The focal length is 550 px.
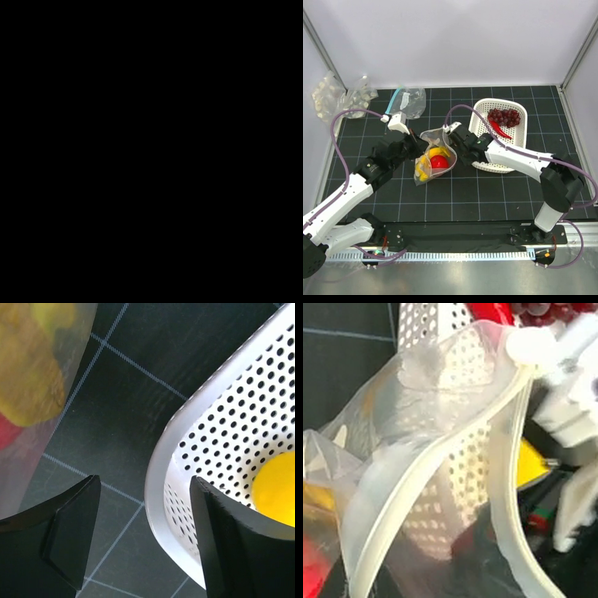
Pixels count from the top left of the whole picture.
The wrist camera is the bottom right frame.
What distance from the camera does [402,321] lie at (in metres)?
0.43

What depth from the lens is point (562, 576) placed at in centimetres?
23.3

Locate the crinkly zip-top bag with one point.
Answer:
(415,448)

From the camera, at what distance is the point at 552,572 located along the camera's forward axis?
0.23m

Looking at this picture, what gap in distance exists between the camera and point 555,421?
194 mm

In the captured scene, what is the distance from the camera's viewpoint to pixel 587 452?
210 mm

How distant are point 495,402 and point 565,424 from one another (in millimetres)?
41

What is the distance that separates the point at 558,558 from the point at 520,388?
90mm

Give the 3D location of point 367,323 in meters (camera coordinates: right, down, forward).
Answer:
(-0.066, -0.099, 0.436)

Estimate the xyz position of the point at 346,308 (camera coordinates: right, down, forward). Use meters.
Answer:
(-0.080, -0.109, 0.425)

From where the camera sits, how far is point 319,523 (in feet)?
0.87

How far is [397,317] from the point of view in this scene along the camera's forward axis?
18.02 inches

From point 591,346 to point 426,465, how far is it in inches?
3.53

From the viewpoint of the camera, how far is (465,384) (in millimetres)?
181
